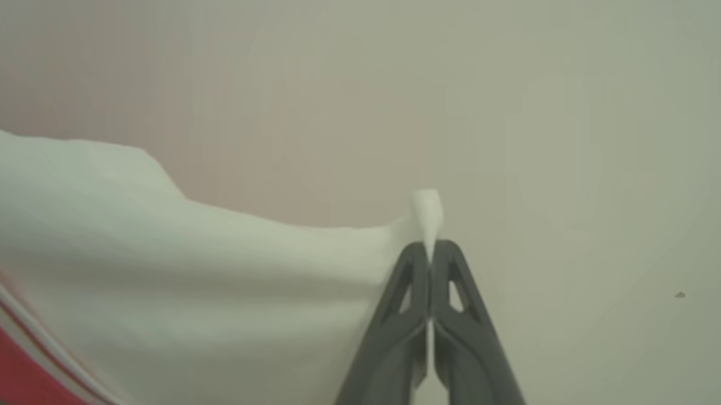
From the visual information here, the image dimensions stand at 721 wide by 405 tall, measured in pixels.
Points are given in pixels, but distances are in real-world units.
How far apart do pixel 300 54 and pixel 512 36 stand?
14.6 centimetres

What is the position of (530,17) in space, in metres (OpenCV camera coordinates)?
(0.110, -0.121, 0.286)

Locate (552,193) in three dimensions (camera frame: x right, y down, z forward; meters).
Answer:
(0.136, -0.008, 0.303)

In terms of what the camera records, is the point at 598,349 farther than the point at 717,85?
Yes

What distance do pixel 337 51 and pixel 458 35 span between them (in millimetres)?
83

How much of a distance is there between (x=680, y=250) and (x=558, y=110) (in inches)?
5.42

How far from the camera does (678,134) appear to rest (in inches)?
10.82

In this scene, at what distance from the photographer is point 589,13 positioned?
27.7 cm

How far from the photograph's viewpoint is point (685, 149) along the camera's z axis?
275 millimetres

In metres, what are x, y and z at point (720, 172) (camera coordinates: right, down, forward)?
(0.248, -0.023, 0.272)

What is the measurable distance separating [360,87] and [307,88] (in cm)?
4.5

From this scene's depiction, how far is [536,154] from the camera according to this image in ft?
0.99

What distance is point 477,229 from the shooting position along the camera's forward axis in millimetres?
324

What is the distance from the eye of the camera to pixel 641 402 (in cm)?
31.9

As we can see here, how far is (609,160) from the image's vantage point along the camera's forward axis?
28.9cm

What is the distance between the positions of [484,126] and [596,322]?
0.17 metres

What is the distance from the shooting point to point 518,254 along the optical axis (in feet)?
1.05

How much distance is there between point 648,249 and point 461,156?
0.15m

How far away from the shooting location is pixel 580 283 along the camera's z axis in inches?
12.23
